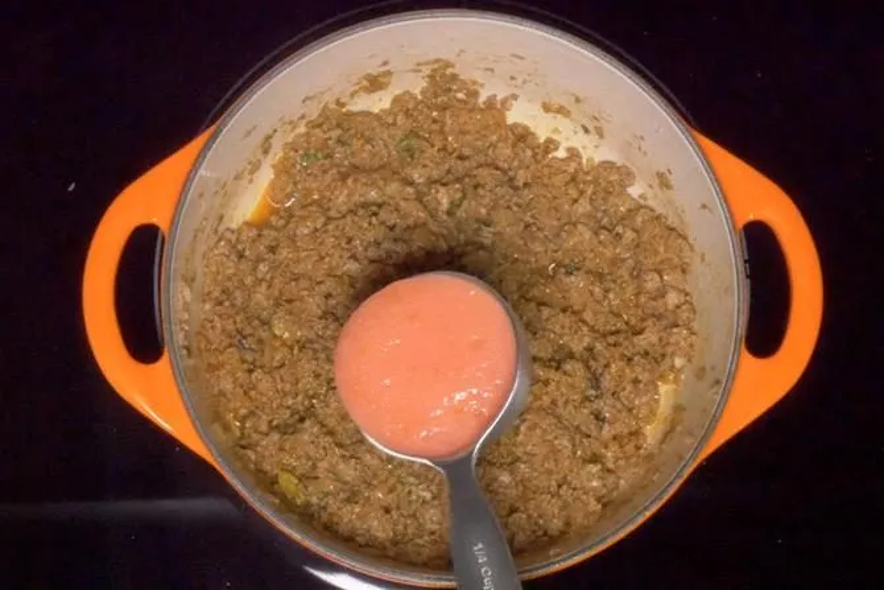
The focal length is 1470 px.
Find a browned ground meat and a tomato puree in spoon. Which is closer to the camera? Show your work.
Browned ground meat: at (486, 234), depth ≈ 59.1 cm
Tomato puree in spoon: at (426, 364), depth ≈ 52.6 cm
Comparison: 52.6 < 59.1
Closer: tomato puree in spoon
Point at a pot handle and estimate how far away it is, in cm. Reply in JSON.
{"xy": [102, 296], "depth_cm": 52.5}
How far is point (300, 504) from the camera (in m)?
0.562
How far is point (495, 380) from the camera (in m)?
0.527
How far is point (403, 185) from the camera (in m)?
0.594
